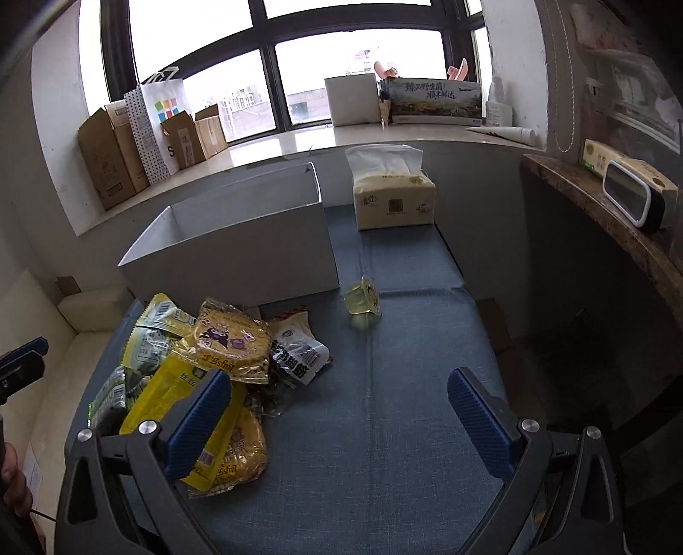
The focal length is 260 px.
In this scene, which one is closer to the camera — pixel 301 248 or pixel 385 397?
pixel 385 397

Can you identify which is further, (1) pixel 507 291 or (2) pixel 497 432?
(1) pixel 507 291

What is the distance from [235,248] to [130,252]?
7.29 inches

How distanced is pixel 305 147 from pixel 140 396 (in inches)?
21.30

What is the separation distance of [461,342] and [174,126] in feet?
3.355

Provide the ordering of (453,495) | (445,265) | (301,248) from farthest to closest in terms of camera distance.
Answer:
(445,265) → (301,248) → (453,495)

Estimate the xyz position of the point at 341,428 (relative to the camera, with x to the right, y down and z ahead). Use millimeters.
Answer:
(4, 115, 207)

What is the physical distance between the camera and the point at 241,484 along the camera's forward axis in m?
0.173

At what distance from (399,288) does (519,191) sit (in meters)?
0.453

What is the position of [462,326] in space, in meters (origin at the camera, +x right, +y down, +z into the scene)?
(0.137, 0.034, 0.263)

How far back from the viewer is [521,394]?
610 millimetres

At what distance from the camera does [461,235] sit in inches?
22.46

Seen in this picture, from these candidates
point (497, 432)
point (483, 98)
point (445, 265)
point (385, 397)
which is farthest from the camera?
point (483, 98)

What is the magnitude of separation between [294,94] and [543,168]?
0.920 meters

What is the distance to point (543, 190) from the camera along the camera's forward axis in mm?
458

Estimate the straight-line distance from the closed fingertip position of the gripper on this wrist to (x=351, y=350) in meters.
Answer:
0.140

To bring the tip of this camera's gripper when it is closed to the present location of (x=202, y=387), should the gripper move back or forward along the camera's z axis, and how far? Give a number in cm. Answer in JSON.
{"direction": "back", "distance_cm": 4.1}

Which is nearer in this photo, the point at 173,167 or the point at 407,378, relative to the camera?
the point at 407,378

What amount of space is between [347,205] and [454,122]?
19.75 inches

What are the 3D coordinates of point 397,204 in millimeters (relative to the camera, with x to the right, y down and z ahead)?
(98, -148, 401)

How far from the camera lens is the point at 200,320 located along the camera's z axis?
0.726 feet

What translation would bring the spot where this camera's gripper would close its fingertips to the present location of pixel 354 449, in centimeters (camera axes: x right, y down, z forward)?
(1.3, 9.1, 6.2)

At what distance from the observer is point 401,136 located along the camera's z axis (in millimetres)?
484

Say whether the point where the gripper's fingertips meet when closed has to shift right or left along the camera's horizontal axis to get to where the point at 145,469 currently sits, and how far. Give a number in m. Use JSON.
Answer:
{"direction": "left", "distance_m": 0.051}

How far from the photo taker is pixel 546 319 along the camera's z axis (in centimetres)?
76.0

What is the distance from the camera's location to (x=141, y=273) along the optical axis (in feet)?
0.887

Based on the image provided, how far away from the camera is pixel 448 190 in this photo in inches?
19.74
